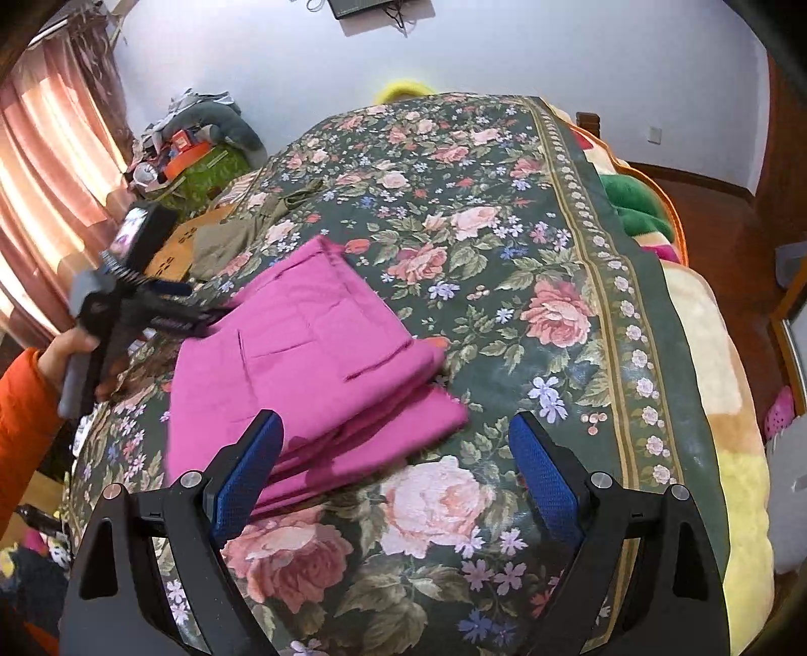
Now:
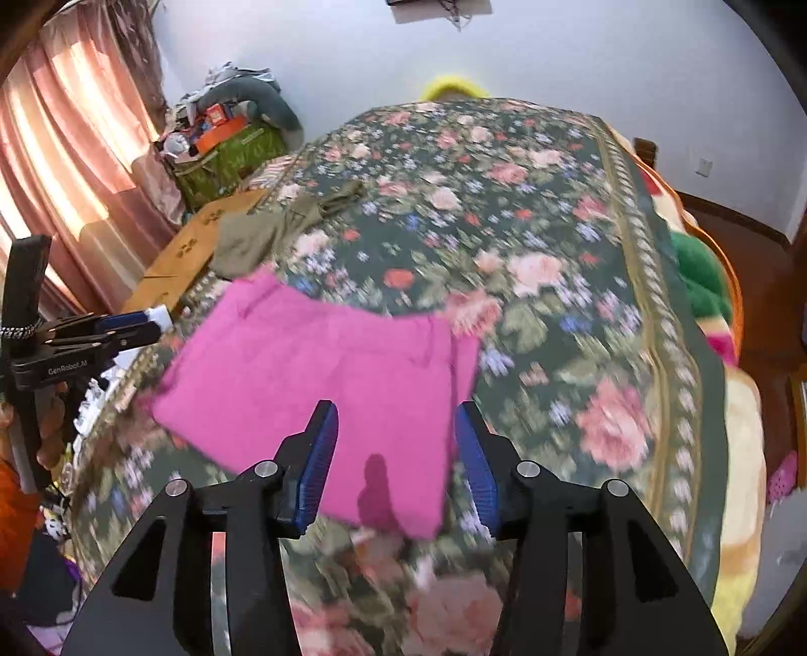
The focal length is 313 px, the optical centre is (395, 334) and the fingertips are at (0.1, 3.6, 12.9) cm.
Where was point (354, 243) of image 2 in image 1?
[316, 224]
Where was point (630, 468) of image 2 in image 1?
[577, 343]
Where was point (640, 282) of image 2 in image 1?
[570, 212]
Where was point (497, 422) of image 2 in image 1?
[452, 334]
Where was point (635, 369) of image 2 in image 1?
[568, 270]
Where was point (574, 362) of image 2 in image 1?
[513, 277]
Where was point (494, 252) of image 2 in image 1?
[439, 214]
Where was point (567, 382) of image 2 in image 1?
[507, 290]
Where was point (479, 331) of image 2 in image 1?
[430, 274]
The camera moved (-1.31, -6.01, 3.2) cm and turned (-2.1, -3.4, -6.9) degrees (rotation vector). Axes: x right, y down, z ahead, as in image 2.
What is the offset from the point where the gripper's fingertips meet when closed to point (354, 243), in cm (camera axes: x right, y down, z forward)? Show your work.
In image 1: (316, 224)
Lens distortion: too large to triangulate
Estimated depth ~ 32.9 cm
Right of the camera ~ -4.4 cm
Down from the camera ~ -9.9 cm
From the fingertips = (right, down, depth) - fingertips = (-4.4, -9.9, 32.9) - (0.1, 3.6, 12.9) = (-4.5, -13.5, 20.0) cm
Is that point where the fingertips would close? no
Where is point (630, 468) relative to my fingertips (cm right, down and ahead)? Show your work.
In image 1: (577, 343)
Lens distortion: too large to triangulate
Estimated depth ~ 12.6 cm
Right of the camera ~ 13.2 cm
Down from the camera ~ 7.5 cm
From the fingertips = (right, down, depth) - fingertips = (13.2, 7.5, 12.6) - (0.1, 3.6, 12.9) = (13.1, 3.9, -0.3) cm
Is that point where the fingertips would close? no
